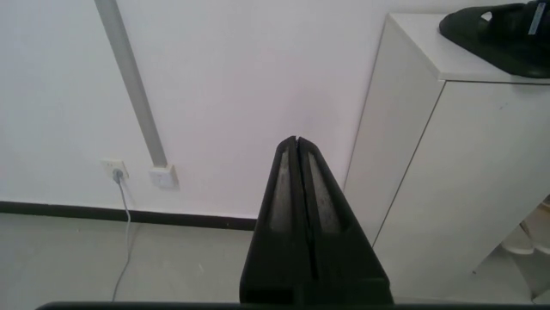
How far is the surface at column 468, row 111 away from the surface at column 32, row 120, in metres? 1.009 m or so.
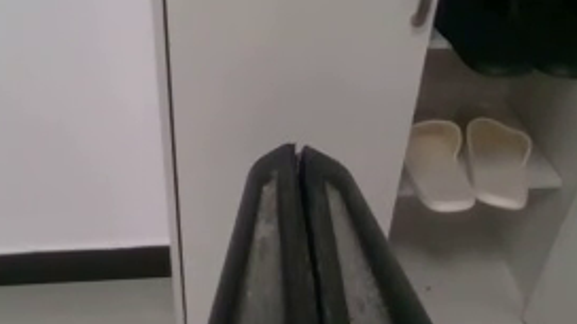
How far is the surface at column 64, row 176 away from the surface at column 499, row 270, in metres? 0.665 m or so.
